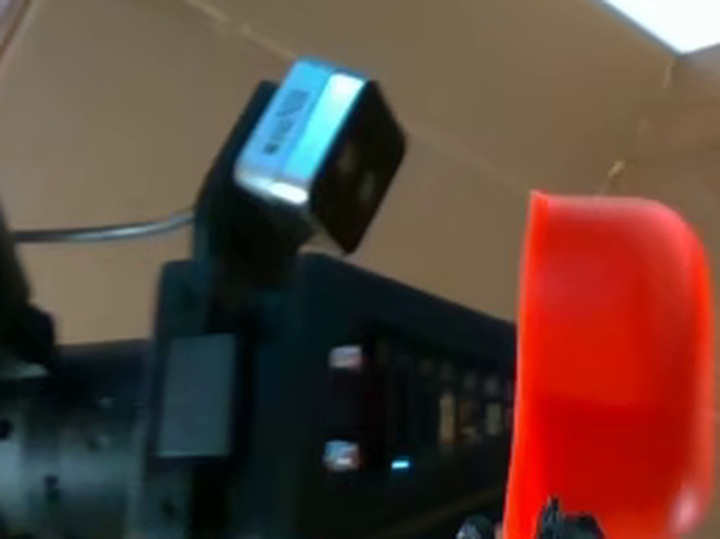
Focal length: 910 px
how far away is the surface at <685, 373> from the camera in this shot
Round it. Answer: about 11 cm
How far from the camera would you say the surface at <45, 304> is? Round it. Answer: about 92 cm
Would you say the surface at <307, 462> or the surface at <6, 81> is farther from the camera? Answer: the surface at <6, 81>
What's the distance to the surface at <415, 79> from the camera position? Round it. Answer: about 94 cm
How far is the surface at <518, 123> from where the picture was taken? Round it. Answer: about 95 cm
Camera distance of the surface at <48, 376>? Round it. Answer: about 24 cm
